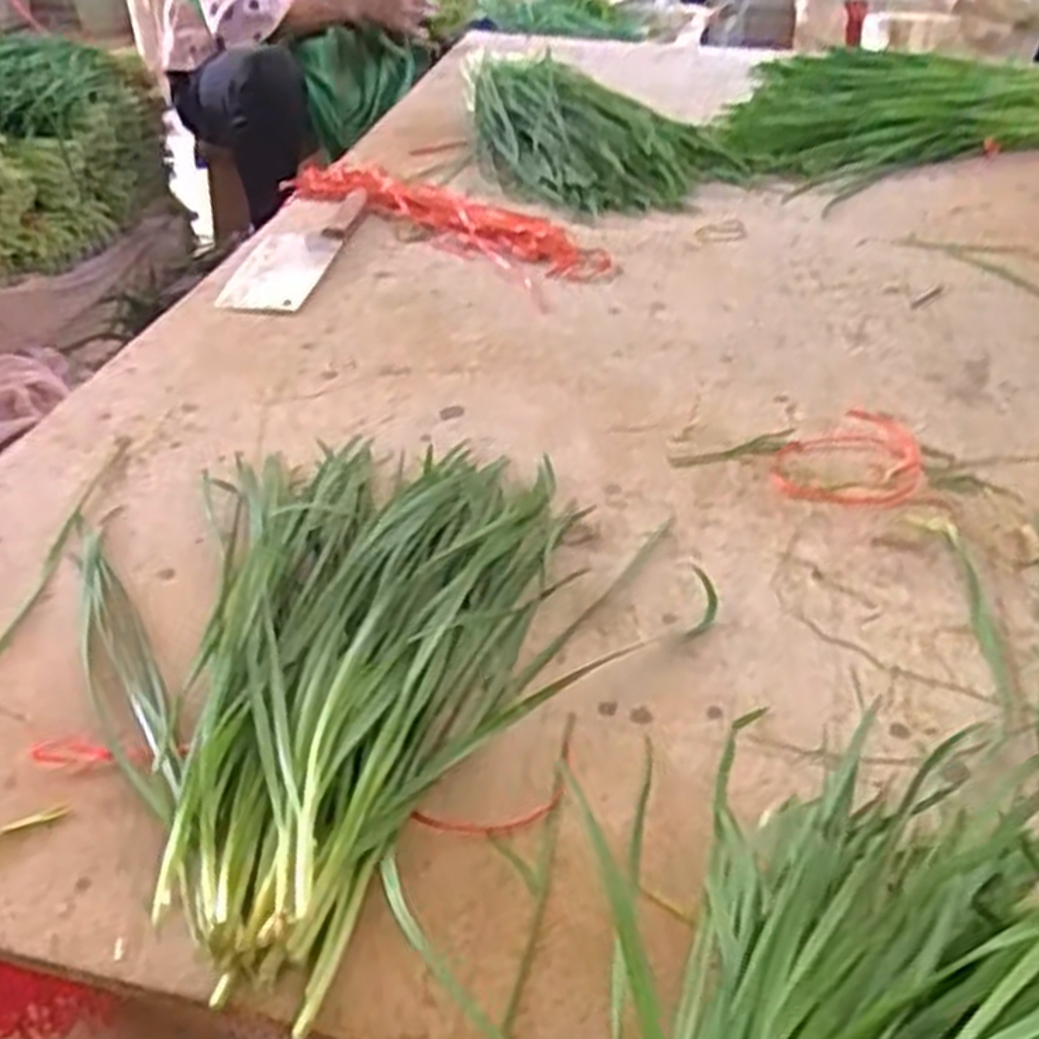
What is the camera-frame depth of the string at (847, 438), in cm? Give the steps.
Edges: (776, 456), (926, 476)
Real size parallel to the image plane ≈ 11.1 cm
Size in pixels = √((926 - 776)² + (476 - 456)²) = 151 px
Focal length ≈ 1110 px
Distance = focal length · real size / size in pixels = 1110 · 11.1 / 151 = 81.6 cm
